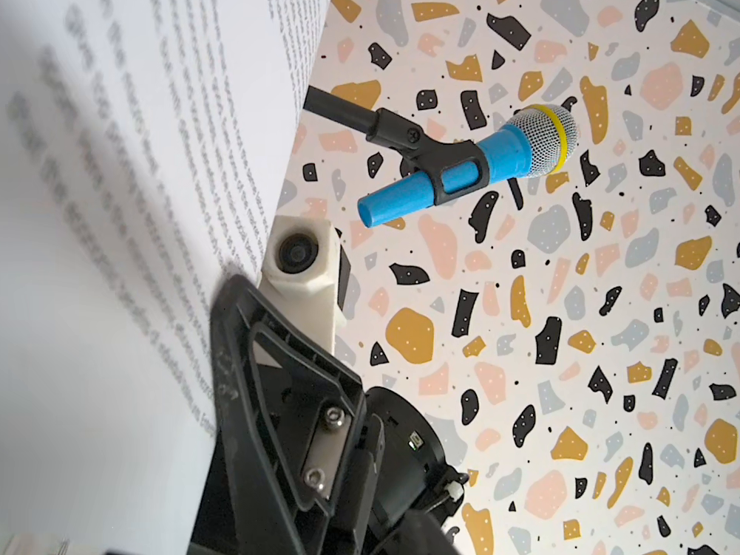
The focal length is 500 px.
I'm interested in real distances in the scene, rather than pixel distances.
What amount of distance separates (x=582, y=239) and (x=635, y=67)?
21.3cm

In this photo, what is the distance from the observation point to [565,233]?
2.176 feet

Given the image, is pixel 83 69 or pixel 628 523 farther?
pixel 628 523

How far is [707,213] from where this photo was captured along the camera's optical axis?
0.748m

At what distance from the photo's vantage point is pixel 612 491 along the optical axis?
71.3cm

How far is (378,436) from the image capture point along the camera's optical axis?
0.188 metres

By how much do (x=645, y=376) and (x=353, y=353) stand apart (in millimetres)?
414

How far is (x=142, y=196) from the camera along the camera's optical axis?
0.079m

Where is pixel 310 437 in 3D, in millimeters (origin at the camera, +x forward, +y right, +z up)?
(153, -20, -46)

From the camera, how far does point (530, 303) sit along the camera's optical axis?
649 mm

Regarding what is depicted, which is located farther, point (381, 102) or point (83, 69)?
point (381, 102)

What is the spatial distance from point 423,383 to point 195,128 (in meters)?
0.523

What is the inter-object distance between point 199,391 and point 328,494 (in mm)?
51

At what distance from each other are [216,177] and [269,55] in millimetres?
44

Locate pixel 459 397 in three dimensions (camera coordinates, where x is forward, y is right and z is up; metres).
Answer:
(0.612, 0.097, -0.132)

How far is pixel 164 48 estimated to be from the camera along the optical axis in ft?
0.247

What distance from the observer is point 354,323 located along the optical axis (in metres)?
0.548

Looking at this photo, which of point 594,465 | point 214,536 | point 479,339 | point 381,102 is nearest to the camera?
point 214,536

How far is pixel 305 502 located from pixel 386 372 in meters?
0.434

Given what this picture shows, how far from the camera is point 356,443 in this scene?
0.577 ft

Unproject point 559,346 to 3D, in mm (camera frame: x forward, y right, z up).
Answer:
(670, 226, -79)

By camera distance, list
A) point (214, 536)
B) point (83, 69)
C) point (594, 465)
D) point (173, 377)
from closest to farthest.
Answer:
point (83, 69) < point (173, 377) < point (214, 536) < point (594, 465)

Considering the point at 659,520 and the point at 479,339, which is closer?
the point at 479,339
